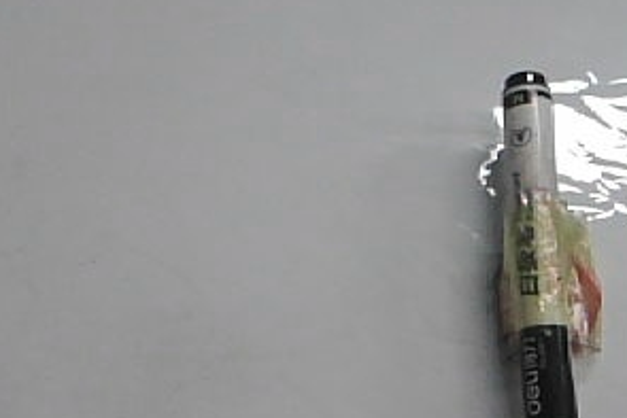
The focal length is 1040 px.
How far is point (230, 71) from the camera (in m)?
0.34
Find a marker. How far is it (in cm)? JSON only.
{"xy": [540, 304], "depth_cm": 28.8}
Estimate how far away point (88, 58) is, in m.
0.34
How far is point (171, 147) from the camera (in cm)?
32.9
